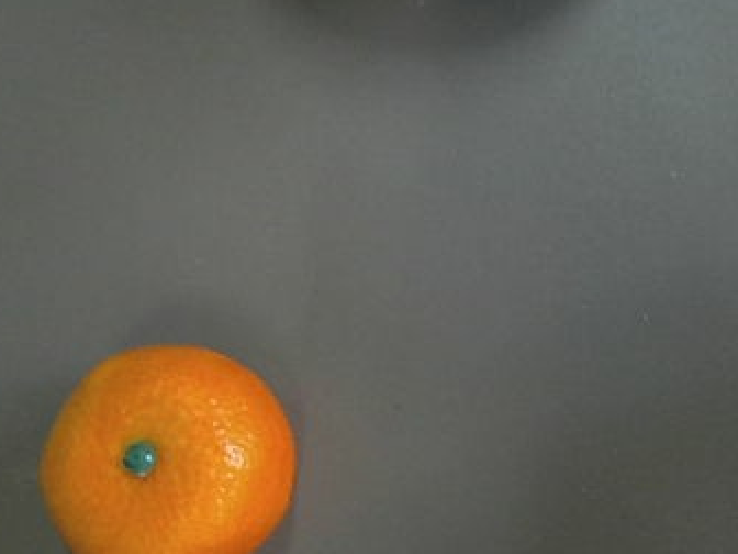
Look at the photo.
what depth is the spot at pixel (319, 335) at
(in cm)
35.3

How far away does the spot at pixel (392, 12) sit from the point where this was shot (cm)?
37.6

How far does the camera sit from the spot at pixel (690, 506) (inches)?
12.5

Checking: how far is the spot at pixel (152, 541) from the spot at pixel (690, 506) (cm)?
16.4

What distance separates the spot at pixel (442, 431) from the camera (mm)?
338

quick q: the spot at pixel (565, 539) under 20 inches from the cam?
Yep.

